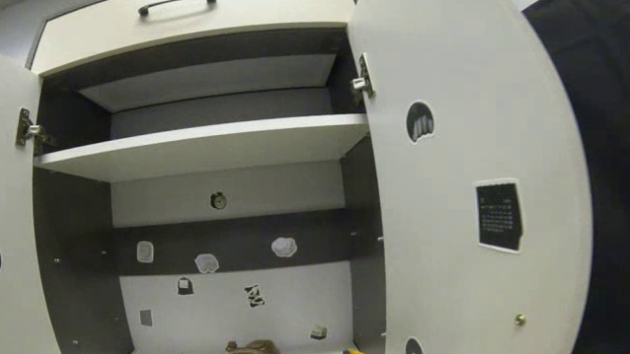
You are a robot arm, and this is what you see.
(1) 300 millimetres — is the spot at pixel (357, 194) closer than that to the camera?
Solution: no
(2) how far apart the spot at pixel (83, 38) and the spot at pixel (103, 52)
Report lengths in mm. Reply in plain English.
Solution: Roughly 67 millimetres in a straight line.
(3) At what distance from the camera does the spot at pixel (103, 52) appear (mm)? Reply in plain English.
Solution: About 364 millimetres.
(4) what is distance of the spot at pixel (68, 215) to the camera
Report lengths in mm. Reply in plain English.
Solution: 420 millimetres.
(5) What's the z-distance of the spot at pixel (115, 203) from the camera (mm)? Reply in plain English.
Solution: Somewhere near 600 millimetres.
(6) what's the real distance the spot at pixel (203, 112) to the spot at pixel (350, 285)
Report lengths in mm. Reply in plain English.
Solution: I get 539 millimetres.
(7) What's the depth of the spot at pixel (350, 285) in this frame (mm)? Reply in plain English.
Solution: Approximately 652 millimetres.
